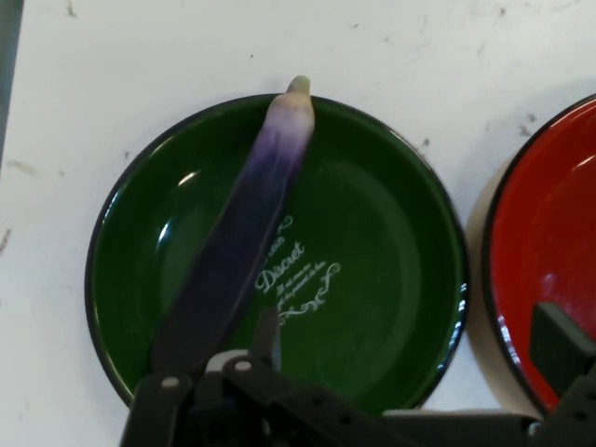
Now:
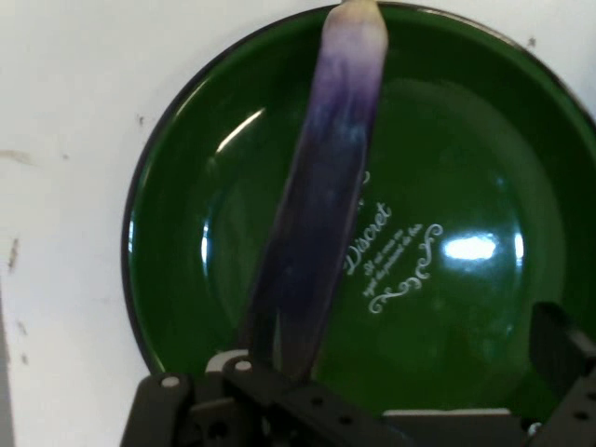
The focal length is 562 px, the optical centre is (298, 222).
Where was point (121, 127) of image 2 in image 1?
[109, 156]
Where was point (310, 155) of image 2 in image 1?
[243, 195]
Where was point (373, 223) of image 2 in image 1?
[289, 256]
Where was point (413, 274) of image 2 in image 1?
[313, 298]
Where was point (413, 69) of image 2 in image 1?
[334, 147]
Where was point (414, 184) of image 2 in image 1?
[324, 232]
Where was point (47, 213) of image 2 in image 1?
[38, 213]
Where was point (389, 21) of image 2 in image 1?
[317, 111]
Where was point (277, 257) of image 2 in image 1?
[206, 265]
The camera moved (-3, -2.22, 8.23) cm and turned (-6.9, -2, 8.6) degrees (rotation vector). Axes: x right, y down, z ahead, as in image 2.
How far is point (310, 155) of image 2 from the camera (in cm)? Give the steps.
Same point in image 1: (243, 195)
Lens distortion: small
Corrected for the turn = (243, 195) rotated by (6.9, 2, -8.6) degrees = (254, 134)
Disparity in x = 254 - 310 = -56 px
Pixels from centre = 254 - 298 = -44 px
Depth = (focal length · move right - pixels from centre · move ahead) / disparity = (562 · (-3) - (-44) · 8.23) / (-56) = (-1686 - (-362.12)) / (-56) = -1323.88 / (-56) = 23.6 cm
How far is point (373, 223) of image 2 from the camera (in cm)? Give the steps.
Same point in image 1: (289, 256)
Lens distortion: small
Corrected for the turn = (289, 256) rotated by (6.9, 2, -8.6) degrees = (309, 188)
Disparity in x = 309 - 373 = -64 px
Pixels from centre = 309 - 298 = 11 px
Depth = (focal length · move right - pixels from centre · move ahead) / disparity = (562 · (-3) - 11 · 8.23) / (-64) = (-1686 - 90.53) / (-64) = -1776.53 / (-64) = 27.8 cm
